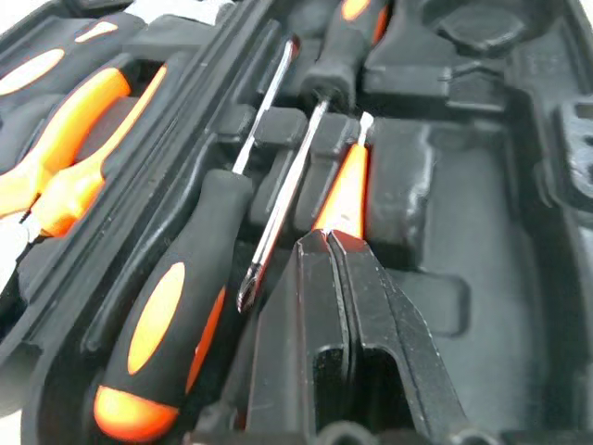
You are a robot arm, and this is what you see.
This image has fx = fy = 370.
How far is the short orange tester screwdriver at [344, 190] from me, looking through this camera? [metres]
0.117
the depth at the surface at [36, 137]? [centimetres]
14.6
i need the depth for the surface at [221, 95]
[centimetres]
14.7
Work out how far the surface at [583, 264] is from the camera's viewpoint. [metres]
0.093
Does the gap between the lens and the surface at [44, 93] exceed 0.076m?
yes
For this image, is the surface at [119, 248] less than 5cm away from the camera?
no
